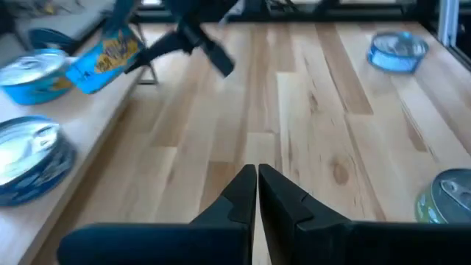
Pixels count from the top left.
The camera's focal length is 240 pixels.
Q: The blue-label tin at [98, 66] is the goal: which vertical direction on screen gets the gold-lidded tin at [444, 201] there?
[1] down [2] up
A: 2
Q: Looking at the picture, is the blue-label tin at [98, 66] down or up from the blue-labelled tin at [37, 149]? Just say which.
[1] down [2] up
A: 2
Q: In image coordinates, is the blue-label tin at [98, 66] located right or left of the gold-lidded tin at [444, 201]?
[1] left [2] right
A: 1
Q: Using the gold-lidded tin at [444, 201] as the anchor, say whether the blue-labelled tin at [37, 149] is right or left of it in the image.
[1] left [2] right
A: 1
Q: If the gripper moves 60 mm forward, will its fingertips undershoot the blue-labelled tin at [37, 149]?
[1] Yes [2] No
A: 1
